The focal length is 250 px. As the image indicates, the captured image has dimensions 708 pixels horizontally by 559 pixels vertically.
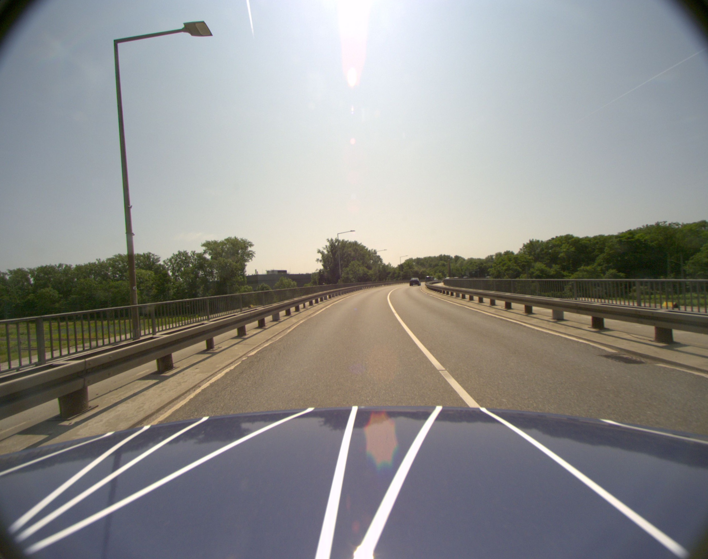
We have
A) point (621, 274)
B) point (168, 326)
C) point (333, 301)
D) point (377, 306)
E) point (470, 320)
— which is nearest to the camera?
point (168, 326)

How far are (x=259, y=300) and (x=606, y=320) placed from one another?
13887 mm

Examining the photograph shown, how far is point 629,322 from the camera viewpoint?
519cm

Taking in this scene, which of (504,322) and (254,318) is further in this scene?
(504,322)

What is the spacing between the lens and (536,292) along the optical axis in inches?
496

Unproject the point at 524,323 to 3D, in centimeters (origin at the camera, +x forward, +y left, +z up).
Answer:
(810, -550, -134)

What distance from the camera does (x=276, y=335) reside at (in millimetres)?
7632

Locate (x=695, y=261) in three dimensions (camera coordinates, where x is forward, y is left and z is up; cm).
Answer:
(7127, -9756, 610)

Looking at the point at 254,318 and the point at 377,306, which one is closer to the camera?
the point at 254,318

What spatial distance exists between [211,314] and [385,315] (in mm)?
7168

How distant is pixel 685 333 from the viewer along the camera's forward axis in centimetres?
428

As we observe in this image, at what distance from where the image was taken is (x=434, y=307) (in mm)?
13614

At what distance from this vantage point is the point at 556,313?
7.00 meters

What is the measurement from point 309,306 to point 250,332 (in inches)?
296

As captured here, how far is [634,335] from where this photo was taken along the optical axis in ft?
19.3

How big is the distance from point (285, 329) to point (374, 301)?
10.6 metres

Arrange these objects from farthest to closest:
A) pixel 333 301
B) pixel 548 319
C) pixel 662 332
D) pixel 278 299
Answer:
pixel 333 301, pixel 278 299, pixel 548 319, pixel 662 332

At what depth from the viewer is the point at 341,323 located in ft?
31.4

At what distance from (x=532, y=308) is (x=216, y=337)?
9.12m

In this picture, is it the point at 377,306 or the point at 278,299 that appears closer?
the point at 377,306

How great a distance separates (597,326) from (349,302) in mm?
13560

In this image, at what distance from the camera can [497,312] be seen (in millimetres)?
10430

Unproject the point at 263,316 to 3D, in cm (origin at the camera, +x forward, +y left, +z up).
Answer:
(762, 280, -104)
